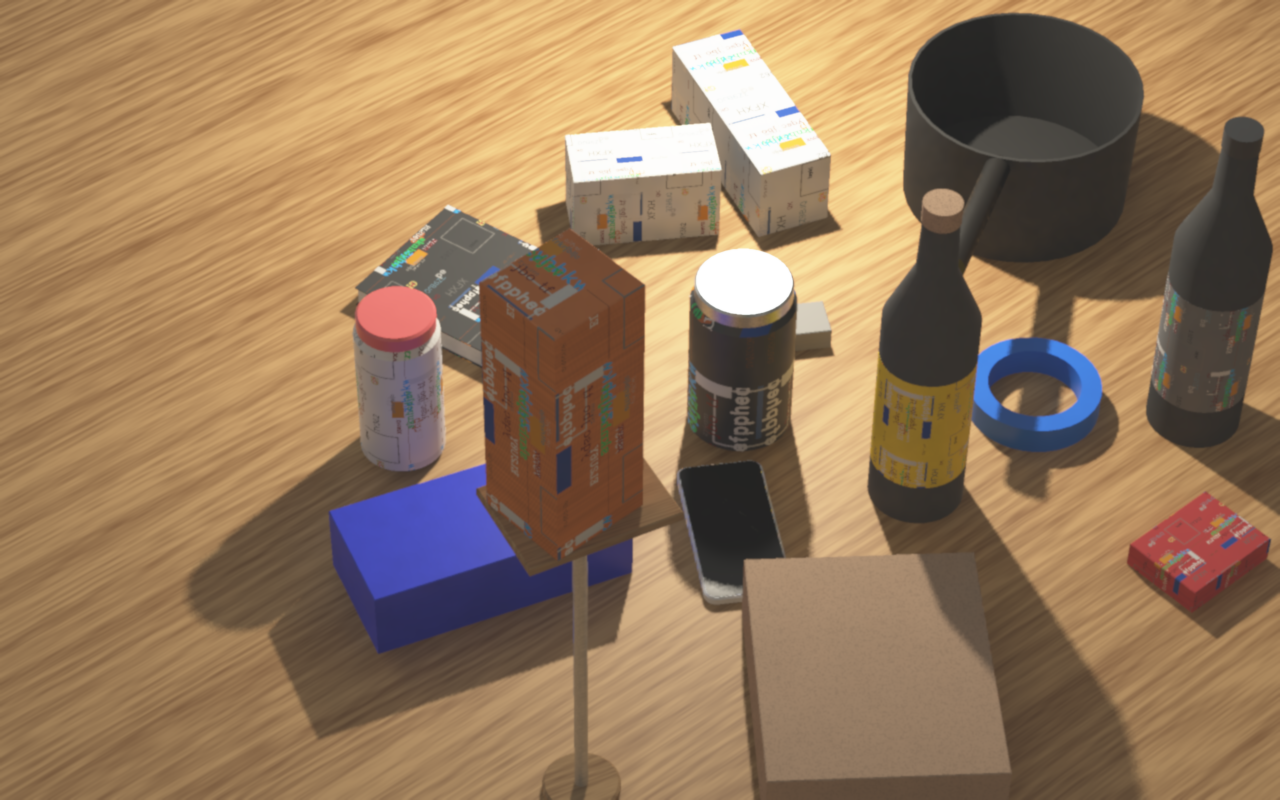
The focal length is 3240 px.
camera to the phone at (728, 524) distance pls
Answer: The picture puts the phone at (728, 524) at a depth of 8.3 feet.
camera to the box at (643, 184) distance pls
Answer: The picture puts the box at (643, 184) at a depth of 8.9 feet.
camera to the bottle at (926, 376) distance pls
Answer: The picture puts the bottle at (926, 376) at a depth of 8.0 feet.
Grasp planning: width of the box at (643, 184)?
Answer: The real-world width of the box at (643, 184) is close to 0.4 feet.
Is the breadth of the bottle at (926, 376) smaller than 0.2 feet? Reply YES or NO.
Answer: NO
